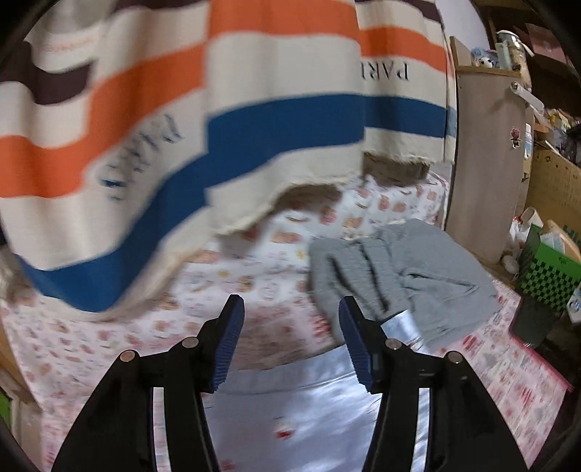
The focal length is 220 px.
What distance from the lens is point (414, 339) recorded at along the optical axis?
19.4cm

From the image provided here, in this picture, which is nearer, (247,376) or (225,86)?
(225,86)

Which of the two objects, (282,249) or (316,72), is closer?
(316,72)

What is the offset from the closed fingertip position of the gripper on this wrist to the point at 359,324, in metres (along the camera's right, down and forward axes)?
(0.030, 0.000, -0.044)

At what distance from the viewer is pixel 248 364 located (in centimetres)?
26.1

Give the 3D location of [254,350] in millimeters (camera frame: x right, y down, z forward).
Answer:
(-48, 151, 283)

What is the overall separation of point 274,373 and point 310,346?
66mm

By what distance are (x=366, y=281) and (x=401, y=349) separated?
228 millimetres

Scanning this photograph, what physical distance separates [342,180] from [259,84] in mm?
149

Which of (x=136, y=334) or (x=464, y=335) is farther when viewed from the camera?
(x=136, y=334)

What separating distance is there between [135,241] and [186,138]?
0.133 m

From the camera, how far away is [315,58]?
184 mm

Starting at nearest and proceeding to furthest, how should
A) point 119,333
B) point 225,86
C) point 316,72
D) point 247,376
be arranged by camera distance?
point 225,86
point 316,72
point 247,376
point 119,333

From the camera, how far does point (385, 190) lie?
407 mm

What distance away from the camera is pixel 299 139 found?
23.1 cm

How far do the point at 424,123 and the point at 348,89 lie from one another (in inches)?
7.50

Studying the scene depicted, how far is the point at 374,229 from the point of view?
414mm

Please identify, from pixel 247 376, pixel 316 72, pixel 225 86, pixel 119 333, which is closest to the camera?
pixel 225 86

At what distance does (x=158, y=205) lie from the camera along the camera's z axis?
0.743ft

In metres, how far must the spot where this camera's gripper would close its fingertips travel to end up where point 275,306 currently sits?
0.240

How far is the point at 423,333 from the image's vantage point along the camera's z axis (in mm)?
236

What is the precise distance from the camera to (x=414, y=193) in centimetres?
43.2

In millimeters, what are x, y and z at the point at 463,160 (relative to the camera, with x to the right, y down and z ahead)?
(456, -214, 424)

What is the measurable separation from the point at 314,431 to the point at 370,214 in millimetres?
359

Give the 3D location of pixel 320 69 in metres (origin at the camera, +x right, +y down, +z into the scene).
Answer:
(0.034, -0.192, 0.192)

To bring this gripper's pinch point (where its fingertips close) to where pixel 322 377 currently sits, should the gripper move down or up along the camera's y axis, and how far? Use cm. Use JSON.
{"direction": "down", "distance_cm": 12.3}

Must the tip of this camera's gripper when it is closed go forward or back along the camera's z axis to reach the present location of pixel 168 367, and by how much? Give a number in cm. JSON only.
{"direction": "back", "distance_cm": 7.2}
